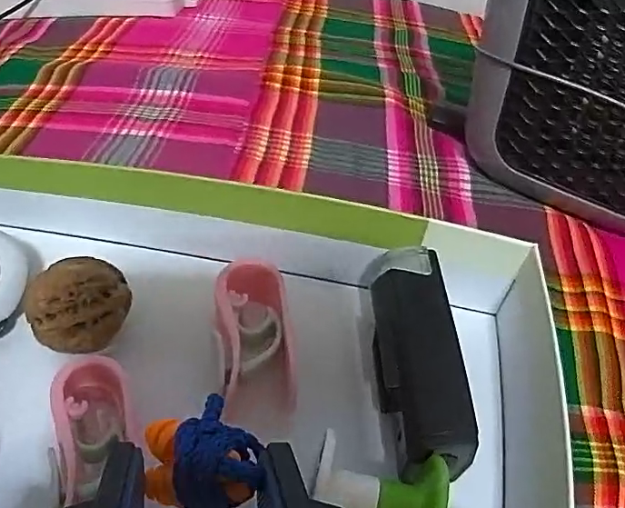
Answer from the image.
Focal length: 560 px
Operator: Estimate the real-world distance between the grey heater at pixel (x=601, y=74) and point (x=143, y=303). Roughly is fine.
Robot: My estimate is 20 centimetres.
Operator: I want to know how far the grey heater at pixel (x=601, y=74) is from the camera. Roughly is fine.
Robot: Depth: 20 centimetres.
Operator: What is the Euclidean distance between point (x=232, y=312) and point (x=268, y=64)? Roughly is fine.
Robot: 20 centimetres or so.
Operator: Which of these two is further from the camera: point (x=24, y=413), point (x=143, y=303)?
Robot: Point (x=143, y=303) is further.
Operator: Give me the difference in range between point (x=58, y=345) and point (x=415, y=504), the first being farther. Roughly is fine.
Robot: My estimate is 3 centimetres.
Operator: Which of point (x=232, y=312) and point (x=80, y=446) is the camera farther from?
Robot: That's point (x=232, y=312).
Operator: depth from camera for point (x=268, y=64)
Roughly is fine.
Robot: Estimated at 31 centimetres.
Operator: Estimate the true distance between point (x=58, y=345) and point (x=415, y=504). Roughly is fine.
Robot: About 11 centimetres.
